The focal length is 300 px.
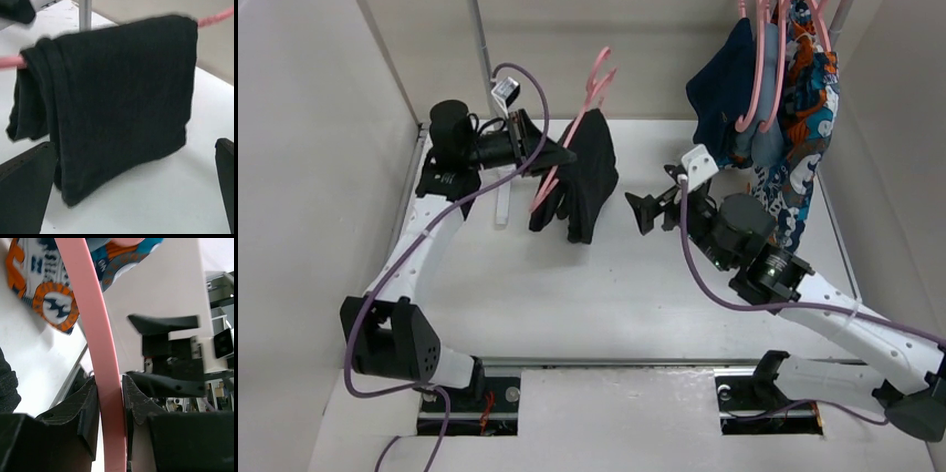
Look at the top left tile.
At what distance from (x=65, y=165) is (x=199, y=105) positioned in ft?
1.236

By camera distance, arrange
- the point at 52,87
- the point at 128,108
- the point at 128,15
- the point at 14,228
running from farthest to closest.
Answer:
the point at 128,15, the point at 128,108, the point at 52,87, the point at 14,228

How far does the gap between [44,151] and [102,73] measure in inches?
7.77

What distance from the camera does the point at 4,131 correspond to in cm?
57.3

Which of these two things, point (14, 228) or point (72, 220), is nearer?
point (14, 228)

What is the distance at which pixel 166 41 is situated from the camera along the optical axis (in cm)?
34.5

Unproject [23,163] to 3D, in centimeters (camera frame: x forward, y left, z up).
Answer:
(11.5, 3.4, -1.7)

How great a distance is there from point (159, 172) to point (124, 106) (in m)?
0.211

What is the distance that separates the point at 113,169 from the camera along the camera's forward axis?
427mm

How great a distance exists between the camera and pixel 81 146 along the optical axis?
36.1cm

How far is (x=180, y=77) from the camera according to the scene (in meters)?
0.382

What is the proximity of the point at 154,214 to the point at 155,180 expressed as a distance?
2.40 inches

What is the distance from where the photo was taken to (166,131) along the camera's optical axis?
0.439 meters

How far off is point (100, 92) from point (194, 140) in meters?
0.307

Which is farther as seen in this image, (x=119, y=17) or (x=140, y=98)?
(x=119, y=17)

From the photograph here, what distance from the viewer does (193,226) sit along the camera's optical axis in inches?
18.63

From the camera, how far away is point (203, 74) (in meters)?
0.706

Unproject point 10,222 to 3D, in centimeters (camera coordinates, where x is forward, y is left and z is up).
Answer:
(10.5, 3.5, -3.5)

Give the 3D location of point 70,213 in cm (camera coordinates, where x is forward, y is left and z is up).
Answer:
(48.2, 7.2, -15.0)

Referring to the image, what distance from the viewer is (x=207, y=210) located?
0.490 metres

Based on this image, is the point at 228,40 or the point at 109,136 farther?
the point at 228,40

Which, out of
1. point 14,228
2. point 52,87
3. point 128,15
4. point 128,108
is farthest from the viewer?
point 128,15

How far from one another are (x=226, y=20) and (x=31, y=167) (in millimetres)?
608
